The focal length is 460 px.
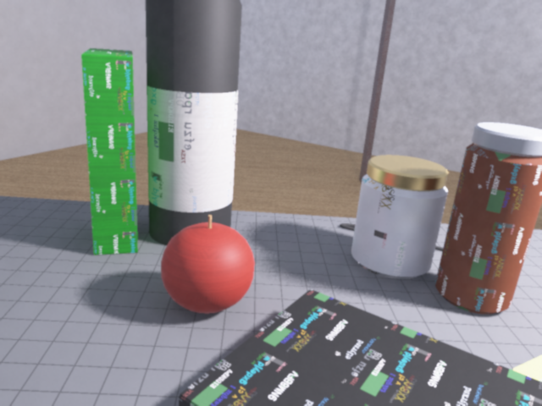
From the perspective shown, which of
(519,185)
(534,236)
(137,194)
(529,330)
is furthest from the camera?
(137,194)

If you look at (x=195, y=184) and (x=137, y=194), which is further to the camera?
(x=137, y=194)

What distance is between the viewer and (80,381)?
28.4 centimetres

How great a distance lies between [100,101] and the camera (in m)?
0.389

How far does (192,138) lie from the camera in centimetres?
42.5

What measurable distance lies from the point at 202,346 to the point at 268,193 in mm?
2503

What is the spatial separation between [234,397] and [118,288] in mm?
177

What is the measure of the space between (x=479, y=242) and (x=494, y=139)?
0.269ft

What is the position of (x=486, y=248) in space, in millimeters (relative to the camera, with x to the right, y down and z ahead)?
(172, 36, 367)

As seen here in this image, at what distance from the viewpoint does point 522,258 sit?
1.227 ft

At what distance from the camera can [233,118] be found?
0.449m

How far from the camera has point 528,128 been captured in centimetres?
37.1

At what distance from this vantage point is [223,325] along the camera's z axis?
34.9 centimetres

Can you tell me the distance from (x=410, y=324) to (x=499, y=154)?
0.149m

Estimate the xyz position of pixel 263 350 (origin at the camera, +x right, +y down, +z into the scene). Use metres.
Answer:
(-0.004, 0.092, 0.287)

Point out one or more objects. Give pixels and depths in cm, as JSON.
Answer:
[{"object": "jar", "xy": [399, 216], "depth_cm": 41.2}, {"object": "box", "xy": [111, 149], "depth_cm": 40.5}]

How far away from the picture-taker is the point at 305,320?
0.321 m

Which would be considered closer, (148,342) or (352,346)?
(352,346)
